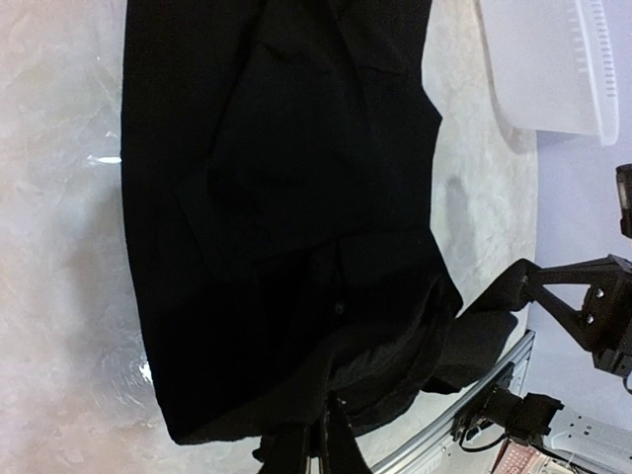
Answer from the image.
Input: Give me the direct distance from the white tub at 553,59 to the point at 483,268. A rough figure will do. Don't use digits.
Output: twenty-eight centimetres
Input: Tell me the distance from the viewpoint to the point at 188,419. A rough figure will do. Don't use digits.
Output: twenty centimetres
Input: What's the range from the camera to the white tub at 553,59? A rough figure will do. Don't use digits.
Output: twenty-eight centimetres
